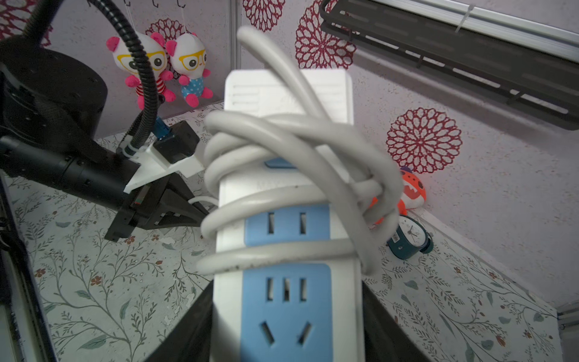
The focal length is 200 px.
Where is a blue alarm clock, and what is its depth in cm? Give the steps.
Position in the image: (411, 240)
Edges: (403, 259), (420, 224)
Apparent span = √((420 - 403)² + (259 - 224)²) = 39 px
True span ≈ 9.1 cm
Distance = focal length · true span / apparent span = 200 · 9.1 / 39 = 46.7 cm
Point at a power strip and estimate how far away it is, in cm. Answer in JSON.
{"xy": [288, 309], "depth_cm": 7.1}
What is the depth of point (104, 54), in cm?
54.8
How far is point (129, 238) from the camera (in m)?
0.416
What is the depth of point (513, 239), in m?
0.497
